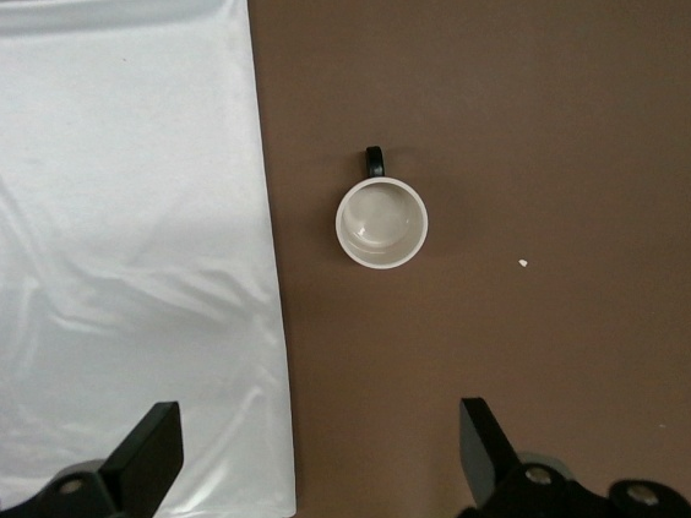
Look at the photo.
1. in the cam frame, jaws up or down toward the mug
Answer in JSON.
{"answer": "up"}
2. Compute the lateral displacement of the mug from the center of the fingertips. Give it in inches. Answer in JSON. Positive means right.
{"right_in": 1.9}
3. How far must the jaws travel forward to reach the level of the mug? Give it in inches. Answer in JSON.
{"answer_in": 16.1}
